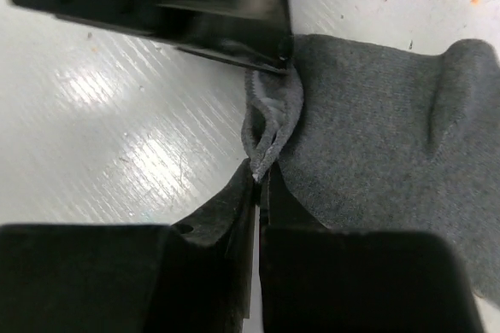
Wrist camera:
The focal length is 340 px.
Lateral shift needed to align the end effector with the grey fabric sock at 407,141? Give it in cm. Roughly is fine.
Answer:
Looks like 7 centimeters right.
Distance of the grey fabric sock at 407,141 from the lens? Give it in cm. Roughly is fine.
Answer:
Roughly 15 centimeters from the viewpoint.
